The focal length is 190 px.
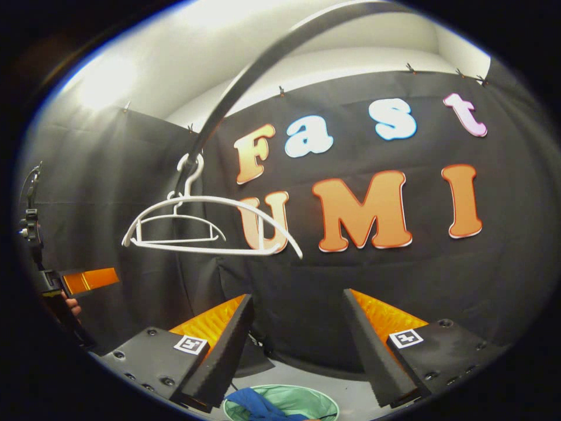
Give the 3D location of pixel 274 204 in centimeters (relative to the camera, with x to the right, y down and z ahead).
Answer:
(-2.7, -2.8, 83.0)

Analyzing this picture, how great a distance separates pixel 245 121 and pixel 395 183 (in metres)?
0.886

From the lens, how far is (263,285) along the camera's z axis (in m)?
0.886

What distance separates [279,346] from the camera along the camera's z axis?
823mm

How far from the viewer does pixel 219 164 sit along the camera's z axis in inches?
42.93

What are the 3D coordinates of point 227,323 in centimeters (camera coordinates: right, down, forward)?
(-3.5, 7.9, 9.5)

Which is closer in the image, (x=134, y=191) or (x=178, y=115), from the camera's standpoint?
(x=134, y=191)

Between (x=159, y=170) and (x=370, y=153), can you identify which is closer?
(x=370, y=153)

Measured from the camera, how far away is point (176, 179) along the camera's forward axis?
108.4 centimetres

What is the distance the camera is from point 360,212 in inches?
24.24

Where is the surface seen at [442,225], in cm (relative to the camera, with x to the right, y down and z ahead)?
(53.7, 5.5, 44.9)

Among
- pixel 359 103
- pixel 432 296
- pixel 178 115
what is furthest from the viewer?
pixel 178 115

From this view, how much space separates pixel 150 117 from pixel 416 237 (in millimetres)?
1680

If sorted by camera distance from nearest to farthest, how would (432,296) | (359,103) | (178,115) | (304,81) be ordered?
(432,296), (359,103), (304,81), (178,115)

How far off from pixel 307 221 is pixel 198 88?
202.6cm

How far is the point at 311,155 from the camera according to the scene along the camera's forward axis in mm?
735

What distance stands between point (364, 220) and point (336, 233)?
117 millimetres

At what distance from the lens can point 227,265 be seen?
1.065m

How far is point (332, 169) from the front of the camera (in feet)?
2.231

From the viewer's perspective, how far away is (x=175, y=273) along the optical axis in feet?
2.866

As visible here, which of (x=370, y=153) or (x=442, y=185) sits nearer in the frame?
(x=442, y=185)

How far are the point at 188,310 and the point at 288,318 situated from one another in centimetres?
57.6

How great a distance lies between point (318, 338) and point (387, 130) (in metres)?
1.074
